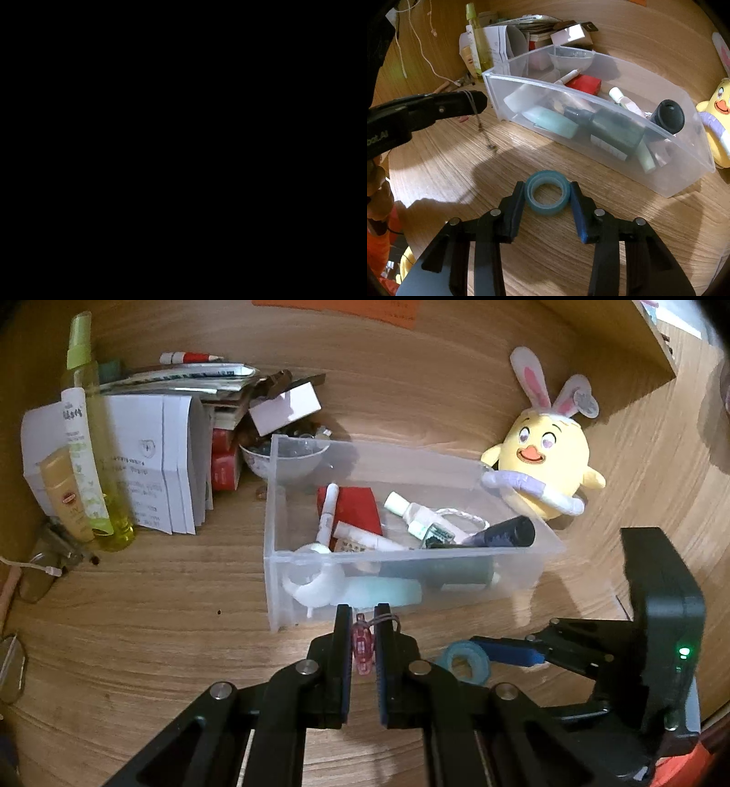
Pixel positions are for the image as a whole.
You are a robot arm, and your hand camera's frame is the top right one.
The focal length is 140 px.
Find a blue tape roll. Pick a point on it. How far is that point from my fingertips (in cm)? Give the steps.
Where the fingertips would meet: at (547, 189), depth ≈ 12.9 cm
Blue tape roll: at (544, 207), depth ≈ 10.5 cm
Ahead = object depth - fingertip depth = 10.5 - 12.9 = -2.4 cm
Right of the fingertips ≈ -0.2 cm
Down from the fingertips ≈ 0.8 cm
Total distance = √(ahead² + right² + down²) = √((-2.4)² + (-0.2)² + 0.8²) = 2.5 cm
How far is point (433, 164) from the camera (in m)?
0.154
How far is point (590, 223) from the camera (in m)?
0.070
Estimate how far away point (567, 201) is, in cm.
10.9
